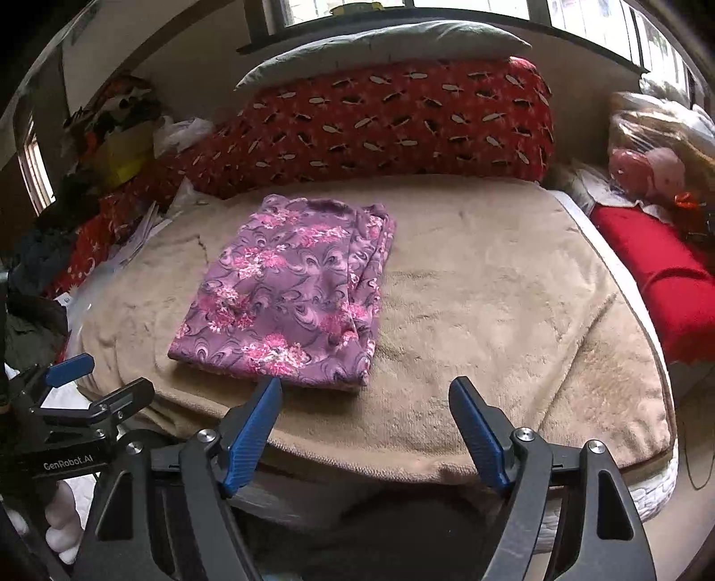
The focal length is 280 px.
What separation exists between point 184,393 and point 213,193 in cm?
71.3

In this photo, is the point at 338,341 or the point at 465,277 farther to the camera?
the point at 465,277

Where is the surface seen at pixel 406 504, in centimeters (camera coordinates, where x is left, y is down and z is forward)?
(-3.6, 15.7, 17.1)

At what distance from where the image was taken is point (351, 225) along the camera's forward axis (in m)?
0.352

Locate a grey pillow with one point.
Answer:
[384, 45]

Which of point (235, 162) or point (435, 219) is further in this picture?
point (235, 162)

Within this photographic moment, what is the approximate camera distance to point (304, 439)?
20.3 centimetres

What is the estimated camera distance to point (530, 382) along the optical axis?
19.4 cm

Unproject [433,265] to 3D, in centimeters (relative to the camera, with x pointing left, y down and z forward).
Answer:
(-8.7, -4.6, 32.2)

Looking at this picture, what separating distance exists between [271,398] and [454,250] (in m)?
0.300

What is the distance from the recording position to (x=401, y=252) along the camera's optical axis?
0.347 meters

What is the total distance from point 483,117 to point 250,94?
56.9 cm

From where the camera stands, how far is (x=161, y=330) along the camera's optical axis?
30.7 centimetres

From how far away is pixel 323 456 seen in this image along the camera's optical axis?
0.611 feet

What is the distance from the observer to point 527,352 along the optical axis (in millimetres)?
215

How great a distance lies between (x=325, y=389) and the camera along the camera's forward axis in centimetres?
23.3

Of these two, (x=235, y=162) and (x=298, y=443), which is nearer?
(x=298, y=443)

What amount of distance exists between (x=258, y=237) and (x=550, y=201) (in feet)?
1.625
